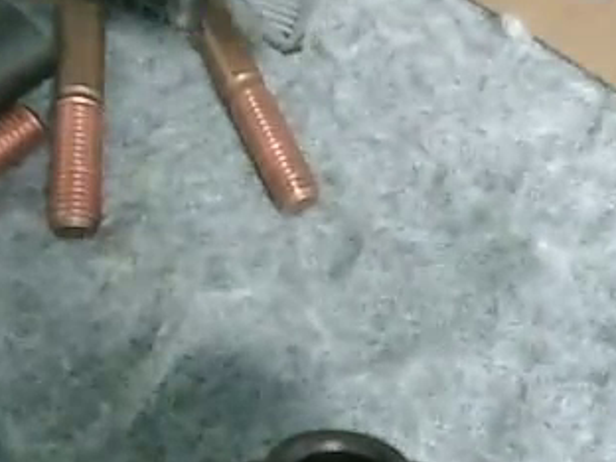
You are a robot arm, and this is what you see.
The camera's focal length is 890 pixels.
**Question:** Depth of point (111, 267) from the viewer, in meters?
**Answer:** 0.176 meters

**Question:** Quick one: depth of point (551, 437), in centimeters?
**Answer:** 16.7 centimeters

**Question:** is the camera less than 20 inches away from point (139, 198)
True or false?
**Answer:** true

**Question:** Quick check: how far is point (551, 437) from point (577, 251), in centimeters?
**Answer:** 4.3 centimeters

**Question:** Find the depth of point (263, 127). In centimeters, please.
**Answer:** 18.8 centimeters

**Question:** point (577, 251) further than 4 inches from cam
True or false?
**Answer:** true

